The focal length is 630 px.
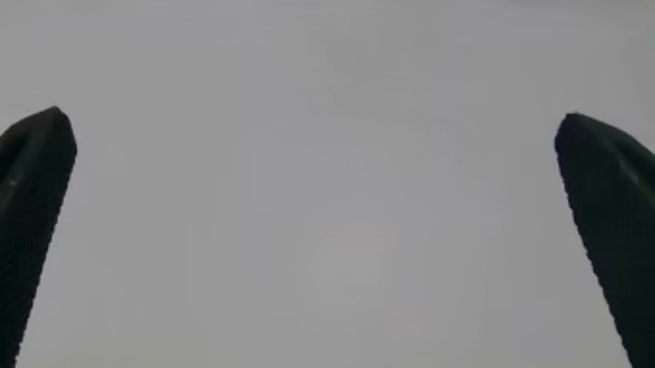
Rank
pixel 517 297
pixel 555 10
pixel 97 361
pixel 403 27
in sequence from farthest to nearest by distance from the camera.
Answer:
1. pixel 555 10
2. pixel 403 27
3. pixel 517 297
4. pixel 97 361

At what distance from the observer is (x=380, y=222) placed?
29.3 centimetres

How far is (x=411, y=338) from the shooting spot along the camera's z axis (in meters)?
0.253

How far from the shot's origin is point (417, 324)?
0.258 meters

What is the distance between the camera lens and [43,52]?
352 millimetres

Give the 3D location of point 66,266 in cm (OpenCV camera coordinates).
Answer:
(-10.9, 3.5, 25.4)

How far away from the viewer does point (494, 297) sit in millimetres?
272

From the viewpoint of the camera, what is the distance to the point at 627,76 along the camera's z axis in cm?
40.3

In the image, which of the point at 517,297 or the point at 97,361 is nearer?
the point at 97,361

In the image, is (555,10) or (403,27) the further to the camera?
(555,10)

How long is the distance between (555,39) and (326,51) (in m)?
0.156

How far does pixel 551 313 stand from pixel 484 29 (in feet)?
0.713

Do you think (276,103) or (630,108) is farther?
(630,108)

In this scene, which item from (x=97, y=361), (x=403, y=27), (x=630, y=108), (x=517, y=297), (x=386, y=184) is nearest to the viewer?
(x=97, y=361)

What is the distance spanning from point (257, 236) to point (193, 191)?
0.130 ft

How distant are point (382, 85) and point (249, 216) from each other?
5.02 inches

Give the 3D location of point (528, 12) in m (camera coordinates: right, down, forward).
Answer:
(0.139, -0.120, 0.444)

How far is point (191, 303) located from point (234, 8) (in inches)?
8.98

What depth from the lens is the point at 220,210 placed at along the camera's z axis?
0.286 m

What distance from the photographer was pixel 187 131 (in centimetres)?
32.0

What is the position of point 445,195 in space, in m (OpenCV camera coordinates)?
(0.057, 0.005, 0.311)

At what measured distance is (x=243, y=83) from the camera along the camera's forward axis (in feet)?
1.158

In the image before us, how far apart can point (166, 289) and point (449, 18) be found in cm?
27.8
